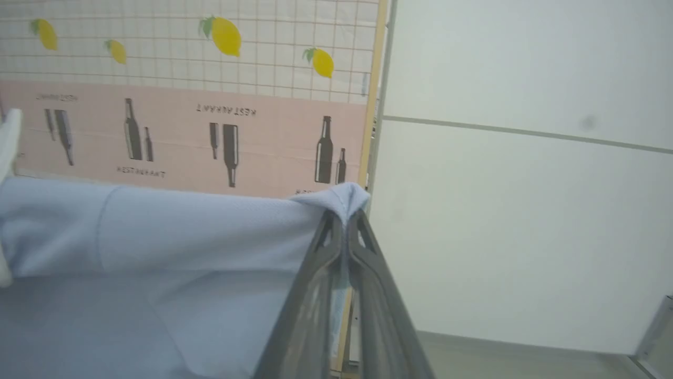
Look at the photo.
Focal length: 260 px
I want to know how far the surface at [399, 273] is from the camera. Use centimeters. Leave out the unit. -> 96.4
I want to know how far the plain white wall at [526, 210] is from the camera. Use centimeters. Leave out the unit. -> 86.0
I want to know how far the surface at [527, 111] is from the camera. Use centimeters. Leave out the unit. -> 75.7
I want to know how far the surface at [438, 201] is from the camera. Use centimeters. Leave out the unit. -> 87.6
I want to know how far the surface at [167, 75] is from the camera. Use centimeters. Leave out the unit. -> 68.0
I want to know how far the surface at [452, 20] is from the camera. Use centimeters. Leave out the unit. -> 70.2
